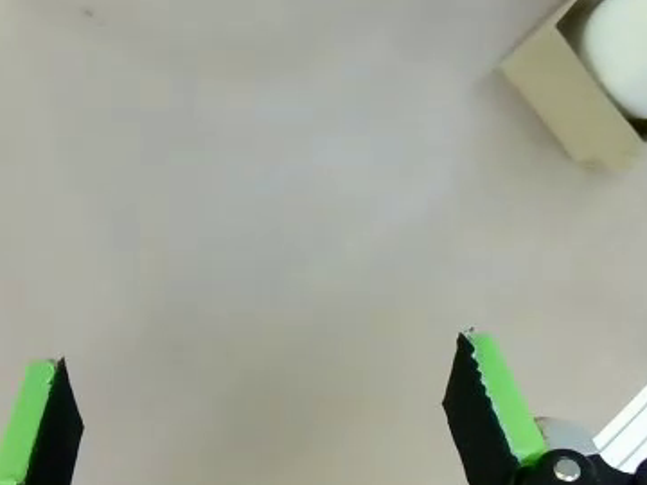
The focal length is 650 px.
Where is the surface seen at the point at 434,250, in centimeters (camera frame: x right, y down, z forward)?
(6.8, 0.5, 40.0)

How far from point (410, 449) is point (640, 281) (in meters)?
0.191

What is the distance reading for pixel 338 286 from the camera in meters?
0.396

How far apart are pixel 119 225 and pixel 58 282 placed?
54 millimetres

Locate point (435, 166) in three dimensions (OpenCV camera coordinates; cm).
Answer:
(7.0, -4.6, 39.9)

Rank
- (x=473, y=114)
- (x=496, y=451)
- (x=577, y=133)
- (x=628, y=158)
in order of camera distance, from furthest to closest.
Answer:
(x=473, y=114), (x=577, y=133), (x=628, y=158), (x=496, y=451)

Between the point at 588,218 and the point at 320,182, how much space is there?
179 millimetres

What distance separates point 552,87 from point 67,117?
295 mm

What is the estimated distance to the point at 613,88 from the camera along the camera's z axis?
314 mm

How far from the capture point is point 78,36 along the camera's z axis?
1.245ft

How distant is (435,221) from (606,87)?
13.4cm

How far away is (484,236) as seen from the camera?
0.402m

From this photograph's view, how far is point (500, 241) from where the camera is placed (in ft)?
1.323

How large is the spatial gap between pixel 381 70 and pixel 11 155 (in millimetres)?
241

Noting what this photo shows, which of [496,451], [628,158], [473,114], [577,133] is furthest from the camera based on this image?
[473,114]

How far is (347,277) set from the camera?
39.6cm

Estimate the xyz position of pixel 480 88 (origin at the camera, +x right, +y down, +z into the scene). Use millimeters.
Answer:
(102, -96, 400)

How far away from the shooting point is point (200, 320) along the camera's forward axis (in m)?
0.390

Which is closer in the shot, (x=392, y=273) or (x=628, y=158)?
(x=628, y=158)

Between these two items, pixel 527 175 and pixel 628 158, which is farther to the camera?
pixel 527 175

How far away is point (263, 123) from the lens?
390mm

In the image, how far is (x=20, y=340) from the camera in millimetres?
381

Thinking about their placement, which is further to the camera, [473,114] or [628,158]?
[473,114]
